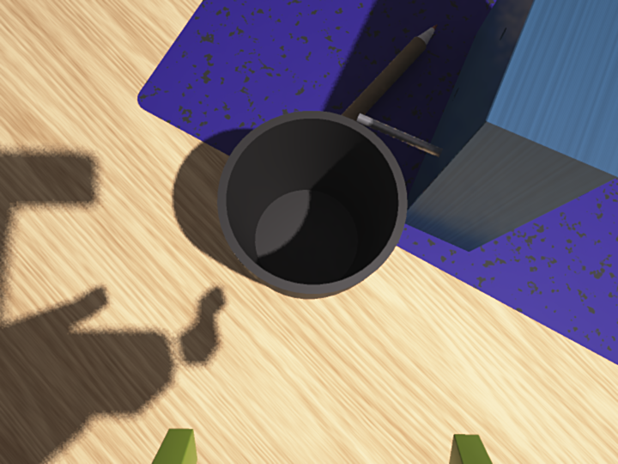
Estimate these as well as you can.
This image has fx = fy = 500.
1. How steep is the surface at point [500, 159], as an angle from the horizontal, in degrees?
About 90 degrees
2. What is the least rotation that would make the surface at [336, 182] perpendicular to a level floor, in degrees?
About 6 degrees
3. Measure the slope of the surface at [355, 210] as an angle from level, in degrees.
About 83 degrees
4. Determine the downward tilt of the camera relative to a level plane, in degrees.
About 77 degrees
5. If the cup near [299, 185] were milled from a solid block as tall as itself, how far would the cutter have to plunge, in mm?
About 100 millimetres
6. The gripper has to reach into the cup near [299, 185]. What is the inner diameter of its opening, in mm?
About 85 millimetres
